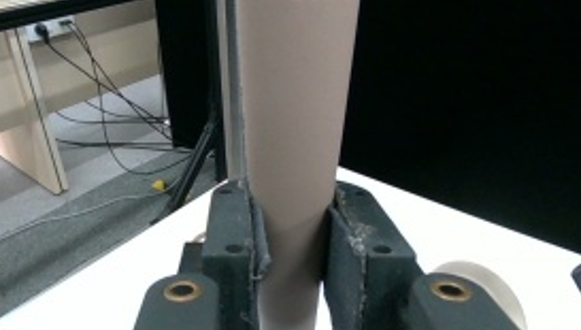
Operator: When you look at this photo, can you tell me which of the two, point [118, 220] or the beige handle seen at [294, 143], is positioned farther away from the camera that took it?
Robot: point [118, 220]
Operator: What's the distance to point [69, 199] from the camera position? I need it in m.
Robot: 1.708 m
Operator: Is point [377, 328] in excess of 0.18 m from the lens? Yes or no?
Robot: no
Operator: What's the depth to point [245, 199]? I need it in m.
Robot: 0.095 m
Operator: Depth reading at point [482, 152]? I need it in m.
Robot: 1.256 m
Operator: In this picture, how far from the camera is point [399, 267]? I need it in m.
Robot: 0.077 m
